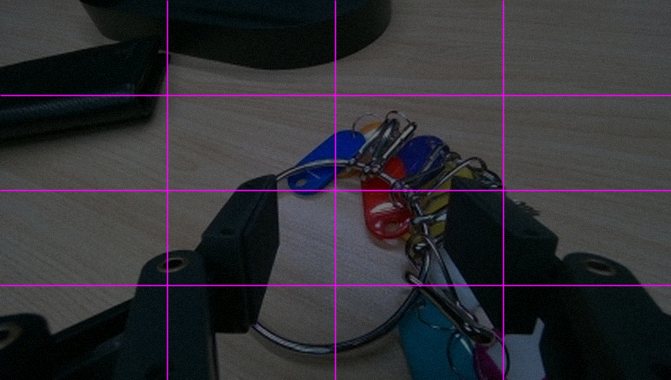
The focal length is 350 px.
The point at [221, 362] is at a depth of 12.3 cm.
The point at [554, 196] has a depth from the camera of 15.4 cm.
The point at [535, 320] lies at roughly 7.5 cm from the camera.
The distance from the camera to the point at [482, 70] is 21.9 cm.
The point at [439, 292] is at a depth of 12.2 cm.
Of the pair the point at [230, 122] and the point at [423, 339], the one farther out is the point at [230, 122].
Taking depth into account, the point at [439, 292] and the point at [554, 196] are 7.7 cm apart.
